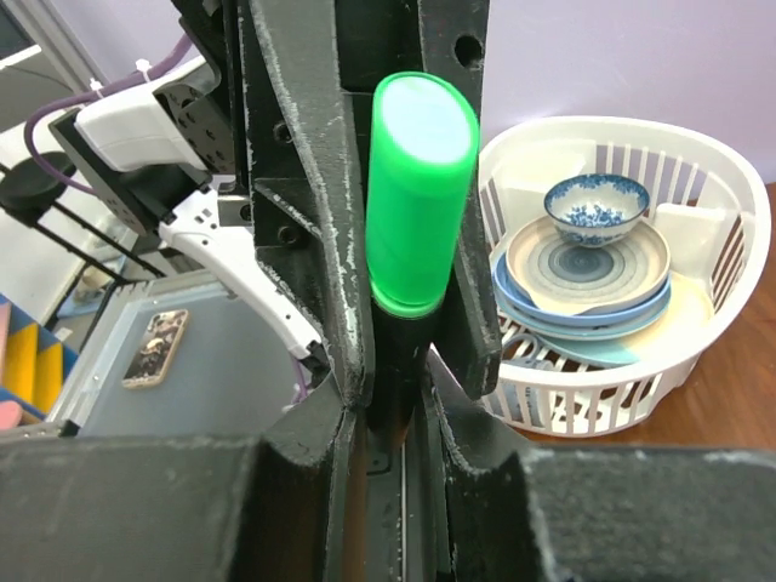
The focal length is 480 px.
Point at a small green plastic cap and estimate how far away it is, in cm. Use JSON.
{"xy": [424, 121], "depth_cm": 7.1}
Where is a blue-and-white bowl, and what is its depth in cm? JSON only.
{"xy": [594, 209], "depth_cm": 62.3}
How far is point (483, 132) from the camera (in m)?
0.669
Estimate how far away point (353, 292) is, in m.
0.091
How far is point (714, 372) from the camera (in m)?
0.516
